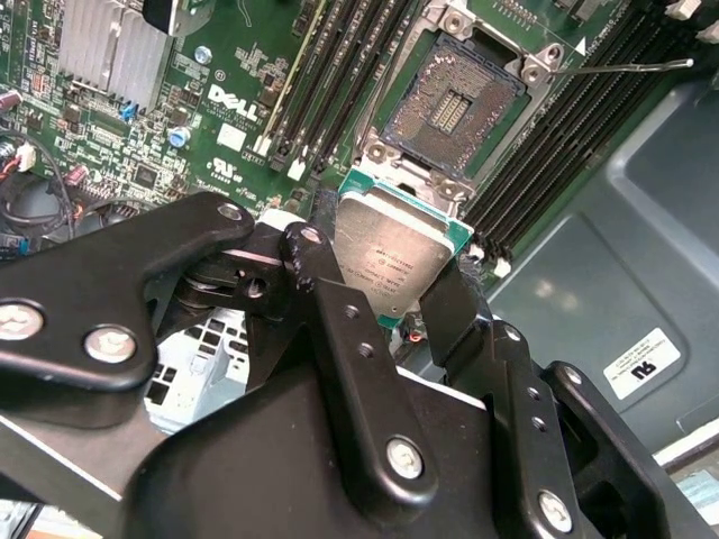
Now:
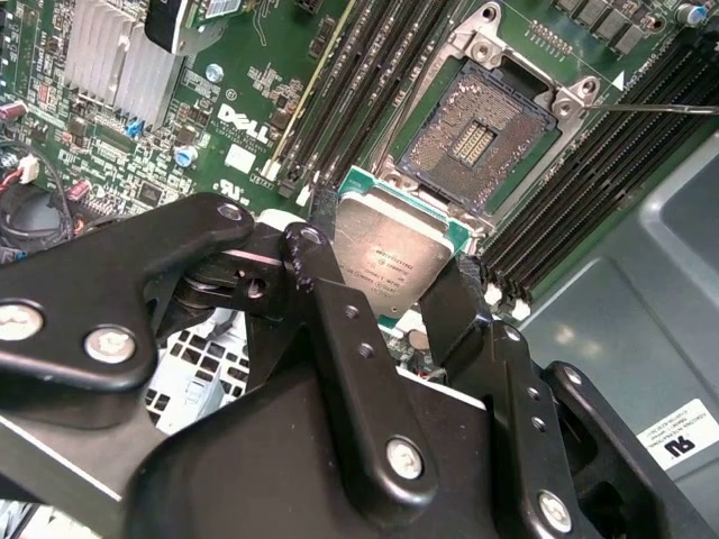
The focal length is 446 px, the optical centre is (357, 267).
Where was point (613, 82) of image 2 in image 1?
[576, 48]
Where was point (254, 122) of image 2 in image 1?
[243, 101]
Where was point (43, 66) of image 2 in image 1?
[35, 55]
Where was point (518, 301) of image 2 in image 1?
[499, 259]
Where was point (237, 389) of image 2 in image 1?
[239, 360]
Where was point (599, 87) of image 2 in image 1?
[563, 53]
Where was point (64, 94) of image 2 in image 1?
[58, 82]
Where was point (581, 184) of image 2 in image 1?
[551, 146]
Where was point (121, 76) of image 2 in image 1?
[114, 62]
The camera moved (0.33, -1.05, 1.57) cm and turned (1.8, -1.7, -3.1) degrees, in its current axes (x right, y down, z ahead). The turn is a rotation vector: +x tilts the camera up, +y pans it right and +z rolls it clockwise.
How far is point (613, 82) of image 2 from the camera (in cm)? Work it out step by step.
Same point in image 1: (576, 48)
Lens distortion: small
With the camera's turn undone = (576, 48) rotated by (-1.8, 1.7, 3.1) degrees = (601, 74)
Disparity in x = 601 - 613 = -12 px
Pixels from centre = 601 - 357 = 244 px
Depth = (focal length * move right - pixels from centre * move ahead) / disparity = (446 * 0.33 - 244 * 1.57) / (-12) = (147.18 - 383.08) / (-12) = -235.9 / (-12) = 19.7 cm
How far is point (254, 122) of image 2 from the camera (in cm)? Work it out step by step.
Same point in image 1: (243, 101)
Lens distortion: small
With the camera's turn undone = (243, 101) rotated by (-1.8, 1.7, 3.1) degrees = (267, 112)
Disparity in x = 267 - 254 = 13 px
Pixels from centre = 267 - 357 = -90 px
Depth = (focal length * move right - pixels from centre * move ahead) / disparity = (446 * 0.33 - (-90) * 1.57) / 13 = (147.18 - (-141.3)) / 13 = 288.48 / 13 = 22.2 cm
